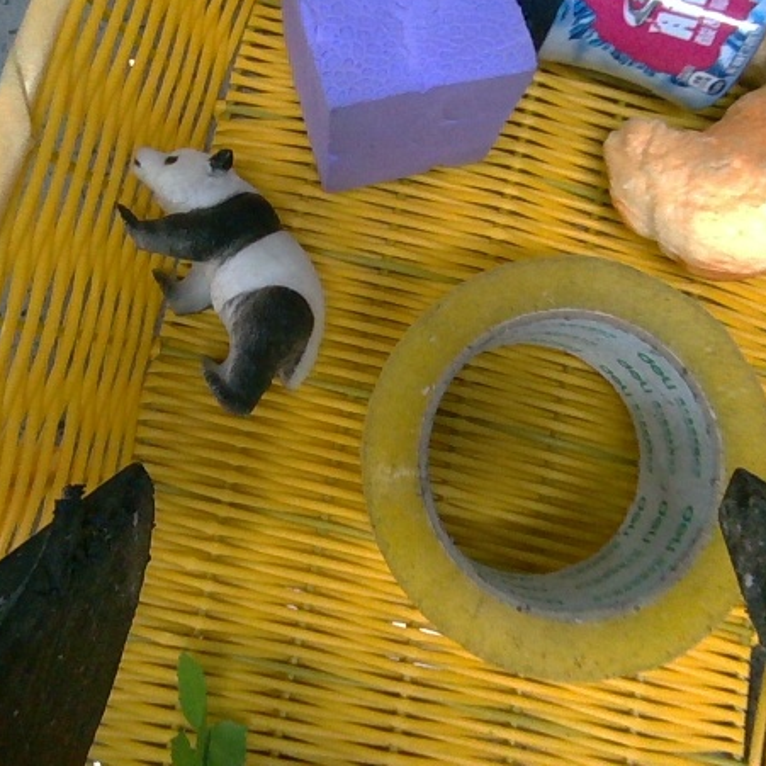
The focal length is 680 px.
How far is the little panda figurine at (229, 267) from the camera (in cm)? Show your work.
True span ≈ 7.9 cm
Edges: (169, 153), (293, 387)
Span in pixels = √((293 − 169)² + (387 − 153)²) = 265 px
Depth = focal length × true span / span in pixels = 680 × 7.9 / 265 = 20.3 cm
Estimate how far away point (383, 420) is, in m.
0.172
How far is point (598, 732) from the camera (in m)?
0.210
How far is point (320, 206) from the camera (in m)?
0.229
